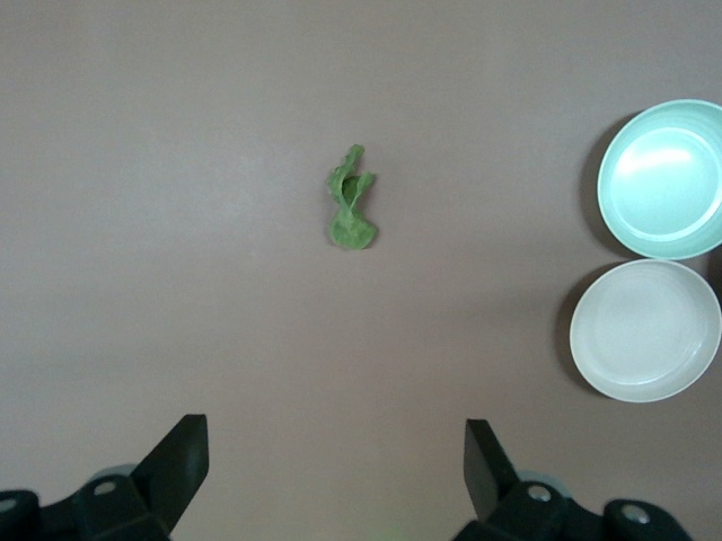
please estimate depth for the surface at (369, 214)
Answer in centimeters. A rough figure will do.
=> 59 centimeters.
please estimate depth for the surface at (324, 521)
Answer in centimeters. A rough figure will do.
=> 67 centimeters.
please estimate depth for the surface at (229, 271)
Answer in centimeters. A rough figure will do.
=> 61 centimeters.
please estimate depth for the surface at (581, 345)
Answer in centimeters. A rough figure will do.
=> 60 centimeters.
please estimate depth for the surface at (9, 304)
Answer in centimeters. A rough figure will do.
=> 63 centimeters.
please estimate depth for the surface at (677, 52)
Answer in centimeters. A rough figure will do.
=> 55 centimeters.
